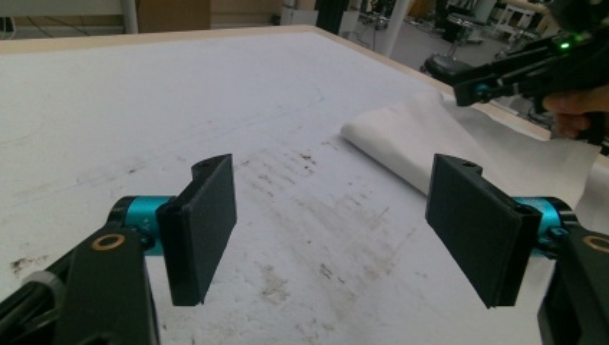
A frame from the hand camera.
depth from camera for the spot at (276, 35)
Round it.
about 51cm
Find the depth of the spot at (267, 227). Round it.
about 19cm
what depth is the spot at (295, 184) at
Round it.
about 23cm
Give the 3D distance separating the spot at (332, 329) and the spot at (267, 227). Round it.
about 7cm
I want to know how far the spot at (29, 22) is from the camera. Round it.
about 159cm
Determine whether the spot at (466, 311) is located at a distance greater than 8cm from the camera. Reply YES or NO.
YES
